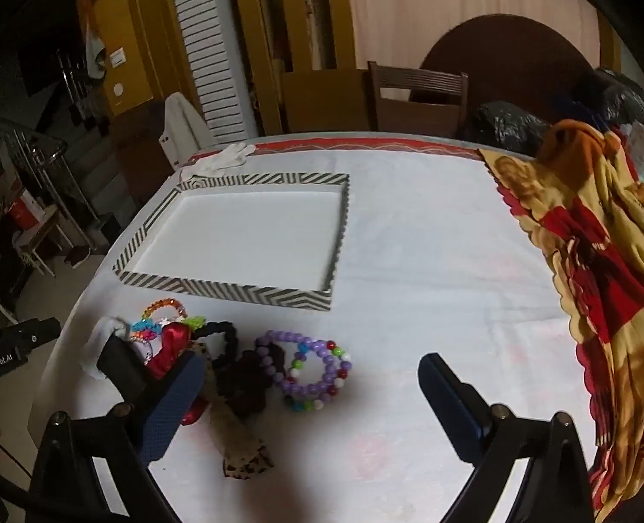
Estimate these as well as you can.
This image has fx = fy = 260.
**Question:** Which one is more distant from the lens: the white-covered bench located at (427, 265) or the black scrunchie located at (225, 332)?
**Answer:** I think the white-covered bench.

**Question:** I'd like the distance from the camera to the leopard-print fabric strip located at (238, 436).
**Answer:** Somewhere near 16.6cm.

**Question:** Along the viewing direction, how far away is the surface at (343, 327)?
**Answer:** 26.3cm from the camera.

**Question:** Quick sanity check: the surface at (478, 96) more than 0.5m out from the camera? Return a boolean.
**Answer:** True

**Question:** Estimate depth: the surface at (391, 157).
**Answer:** 51.9cm or so.

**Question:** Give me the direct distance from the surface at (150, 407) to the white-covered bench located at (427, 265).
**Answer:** My estimate is 32.0cm.

